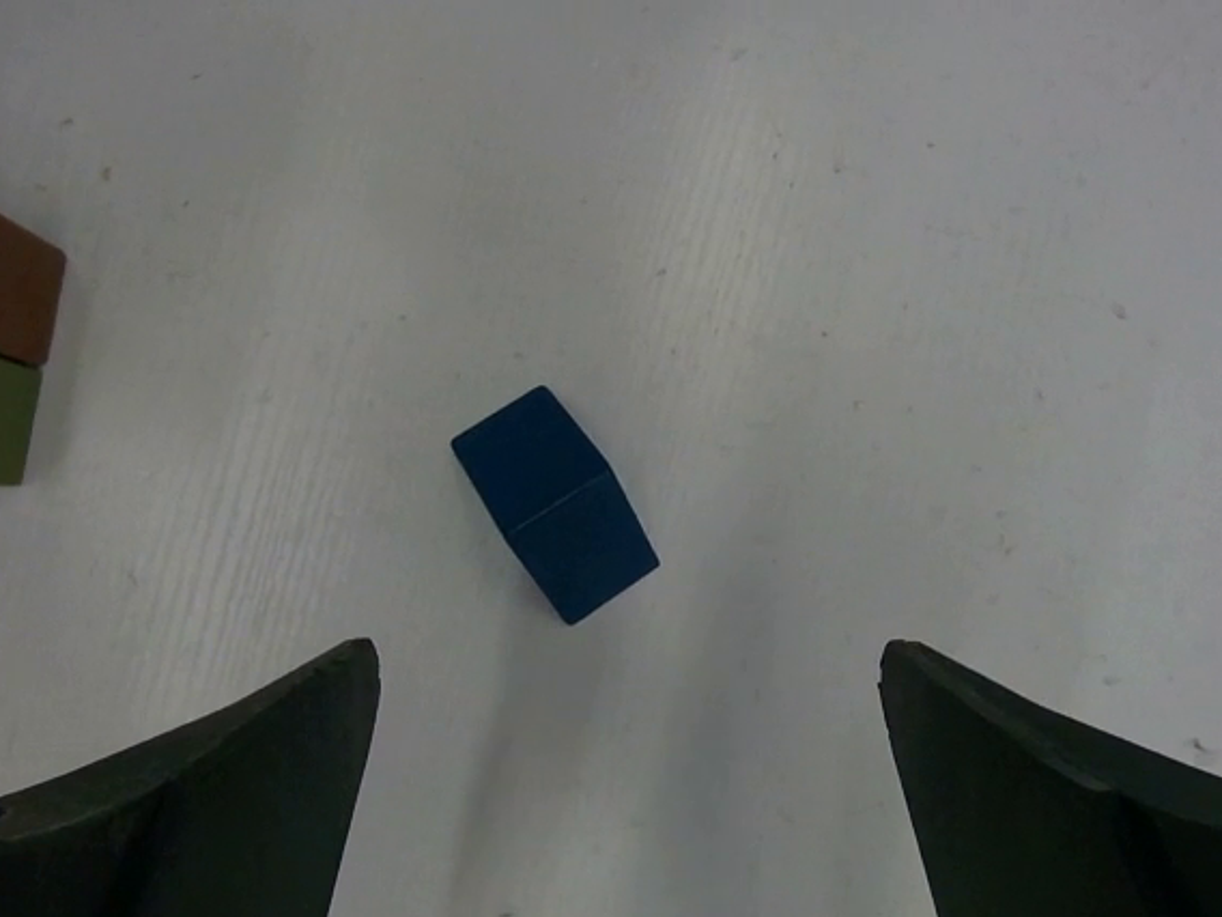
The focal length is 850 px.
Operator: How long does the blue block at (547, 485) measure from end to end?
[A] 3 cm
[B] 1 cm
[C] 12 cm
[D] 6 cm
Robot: D
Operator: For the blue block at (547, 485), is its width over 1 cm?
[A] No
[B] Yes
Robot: B
